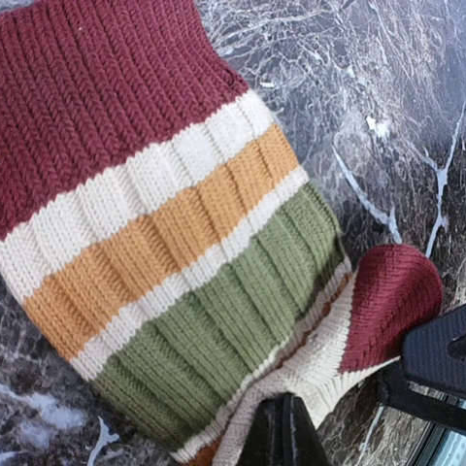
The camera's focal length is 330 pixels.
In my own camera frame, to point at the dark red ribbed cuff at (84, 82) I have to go up.
